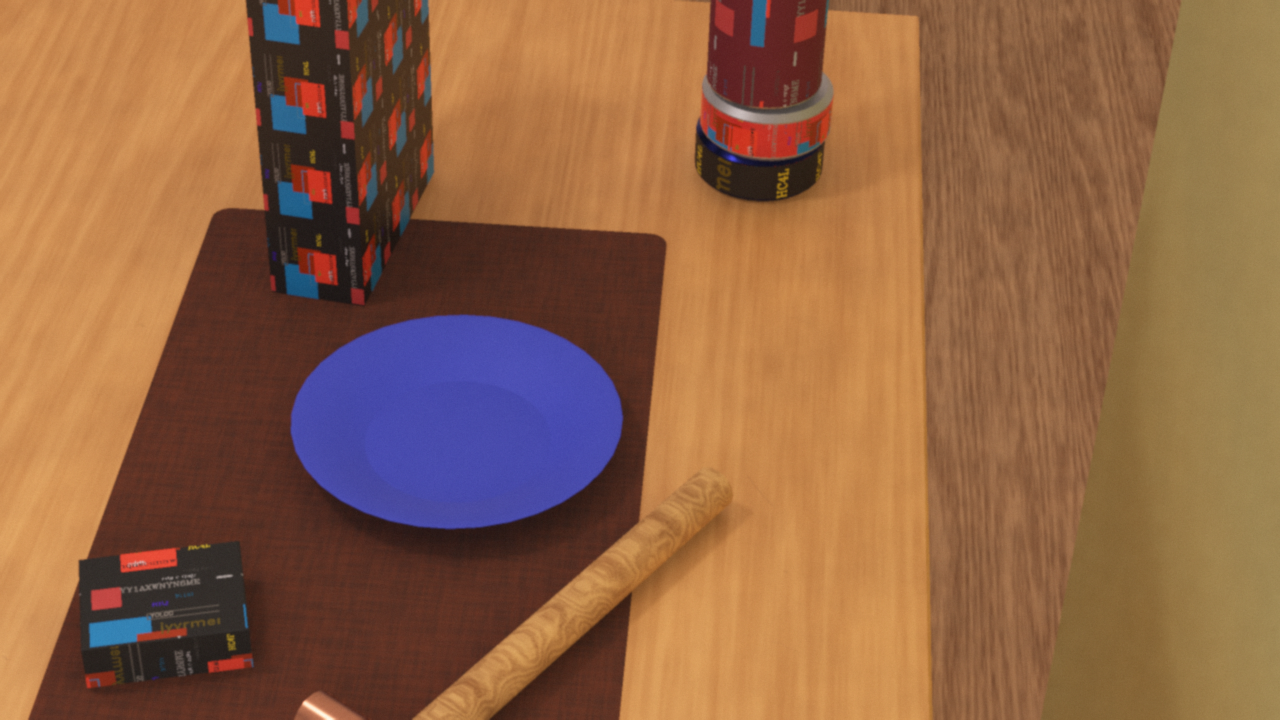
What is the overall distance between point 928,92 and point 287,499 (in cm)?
226.5

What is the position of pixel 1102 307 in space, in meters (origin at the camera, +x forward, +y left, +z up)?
(3.019, -0.598, 0.068)

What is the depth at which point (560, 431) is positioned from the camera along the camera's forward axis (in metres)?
1.33

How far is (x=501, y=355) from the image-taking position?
53.97 inches

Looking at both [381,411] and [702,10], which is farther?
[702,10]

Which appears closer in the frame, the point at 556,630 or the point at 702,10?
the point at 556,630

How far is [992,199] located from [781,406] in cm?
190.3

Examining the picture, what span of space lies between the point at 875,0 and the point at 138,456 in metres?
2.48

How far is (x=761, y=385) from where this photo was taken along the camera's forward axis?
4.513 ft

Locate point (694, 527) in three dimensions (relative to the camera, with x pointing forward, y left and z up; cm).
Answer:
(125.5, -2.9, -9.0)

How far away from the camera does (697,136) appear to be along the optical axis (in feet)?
5.01

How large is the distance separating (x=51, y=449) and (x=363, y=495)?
188 millimetres

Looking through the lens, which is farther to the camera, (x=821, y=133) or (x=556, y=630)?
(x=821, y=133)

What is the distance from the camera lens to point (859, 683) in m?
1.19

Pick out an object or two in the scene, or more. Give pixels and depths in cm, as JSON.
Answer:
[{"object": "box", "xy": [163, 614], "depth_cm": 117.5}]

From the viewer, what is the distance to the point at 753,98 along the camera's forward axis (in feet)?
4.82

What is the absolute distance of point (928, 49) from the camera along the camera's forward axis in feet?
11.52

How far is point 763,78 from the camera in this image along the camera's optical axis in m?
1.46
